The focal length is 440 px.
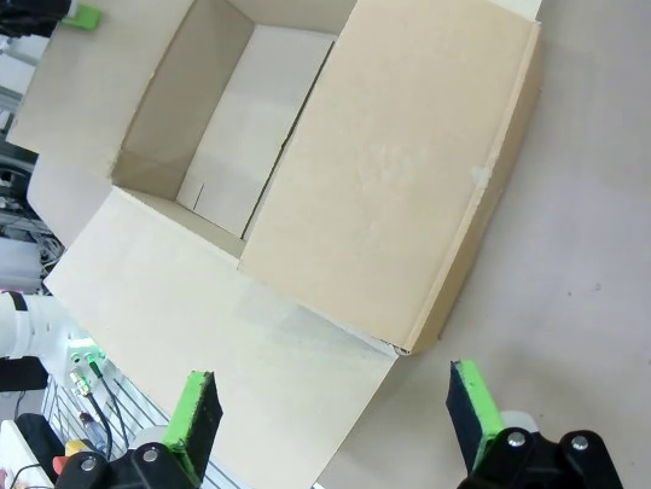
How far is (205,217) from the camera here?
48.5 centimetres

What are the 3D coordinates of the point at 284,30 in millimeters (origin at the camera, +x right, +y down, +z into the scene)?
(-48, -255, 477)

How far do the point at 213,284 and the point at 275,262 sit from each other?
0.087m

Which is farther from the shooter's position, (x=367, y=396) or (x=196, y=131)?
(x=196, y=131)

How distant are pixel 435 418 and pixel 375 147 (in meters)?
0.237

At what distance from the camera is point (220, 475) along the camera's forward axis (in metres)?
0.601

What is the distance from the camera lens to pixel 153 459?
0.289 feet

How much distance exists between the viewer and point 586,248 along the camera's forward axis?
0.314 m

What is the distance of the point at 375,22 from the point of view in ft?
0.863

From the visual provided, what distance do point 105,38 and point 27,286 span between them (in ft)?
7.044

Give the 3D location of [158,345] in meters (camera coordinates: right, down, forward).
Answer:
(-0.131, 0.080, 0.320)

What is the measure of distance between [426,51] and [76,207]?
1.959 ft

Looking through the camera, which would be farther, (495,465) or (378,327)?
(378,327)

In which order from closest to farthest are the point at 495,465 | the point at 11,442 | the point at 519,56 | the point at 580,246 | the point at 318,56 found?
1. the point at 495,465
2. the point at 519,56
3. the point at 580,246
4. the point at 318,56
5. the point at 11,442

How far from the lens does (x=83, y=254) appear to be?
39.4 cm

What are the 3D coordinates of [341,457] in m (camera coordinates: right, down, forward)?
(0.016, 0.203, 0.383)

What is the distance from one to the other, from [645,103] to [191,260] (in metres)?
0.424

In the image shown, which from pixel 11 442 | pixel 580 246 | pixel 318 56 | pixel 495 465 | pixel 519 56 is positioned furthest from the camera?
pixel 11 442

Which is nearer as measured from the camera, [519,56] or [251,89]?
[519,56]

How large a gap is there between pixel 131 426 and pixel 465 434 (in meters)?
0.753

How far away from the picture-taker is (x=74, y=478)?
0.078 metres

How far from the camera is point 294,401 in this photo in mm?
273

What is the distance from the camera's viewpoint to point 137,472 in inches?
3.35
